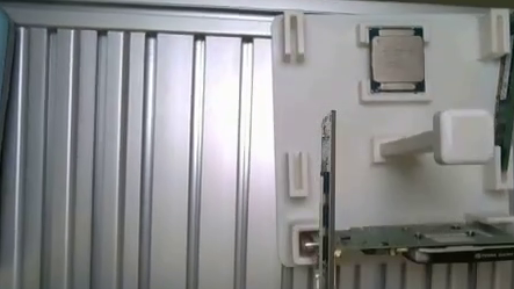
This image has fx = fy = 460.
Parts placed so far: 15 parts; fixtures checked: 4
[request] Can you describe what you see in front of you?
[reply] I see a pale plastic fixture with raised holders, one of which holds a square silver processor chip. A green circuit card with a metal bracket sits near the bottom, and a pale post with a rounded square end sticks out on the right. The fixture lies against a ribbed silver metal surface.
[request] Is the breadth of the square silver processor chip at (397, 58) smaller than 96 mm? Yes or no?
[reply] yes
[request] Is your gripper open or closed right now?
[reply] I can't tell, because no gripper fingers are clearly visible in my view.
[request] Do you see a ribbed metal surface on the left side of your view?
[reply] Yes, there is a ribbed silver metal surface on the left.
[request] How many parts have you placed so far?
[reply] 15 parts
